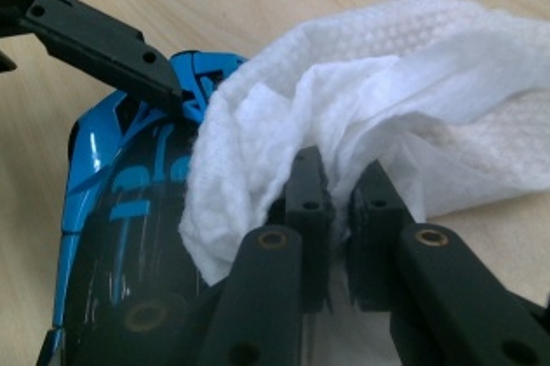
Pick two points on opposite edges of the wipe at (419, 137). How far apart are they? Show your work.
Real size ≈ 5.5 cm
Edge pixels: (384, 4), (440, 213)
Apparent size = sqrt((440 - 384)^2 + (213 - 4)^2) = 216 px
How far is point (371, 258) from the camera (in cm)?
6.7
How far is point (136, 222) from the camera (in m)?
0.093
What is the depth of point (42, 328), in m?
0.127
